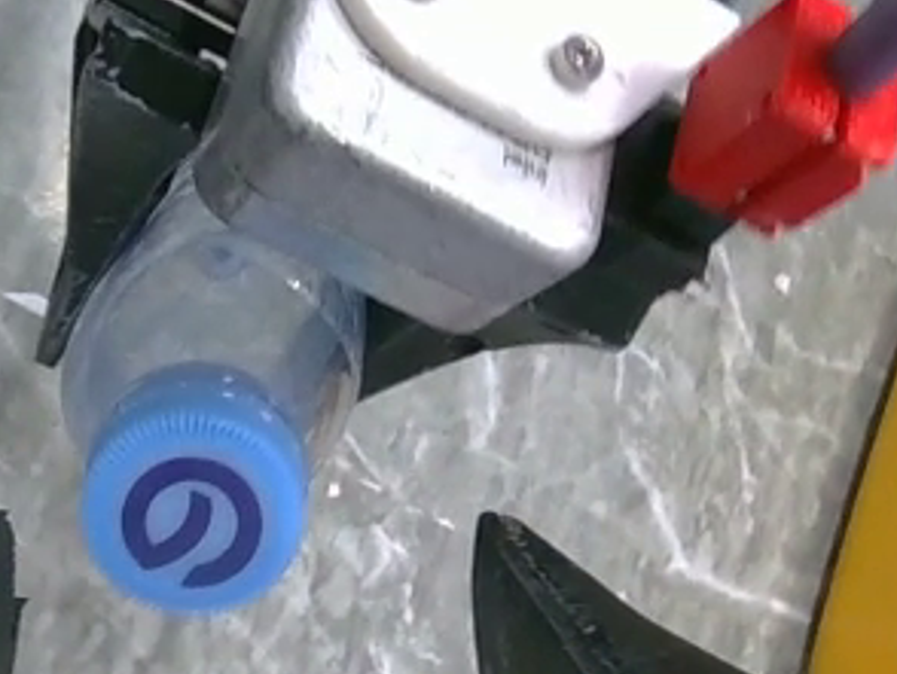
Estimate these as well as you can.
**Question:** Width of the small blue ridged plastic cap please.
Options: 3.1cm | 1.8cm | 5.1cm
**Answer:** 3.1cm

**Question:** Which sits in front relative to the camera, the bottle seen at (215,349) or the small blue ridged plastic cap?
Options: the small blue ridged plastic cap | the bottle
**Answer:** the small blue ridged plastic cap

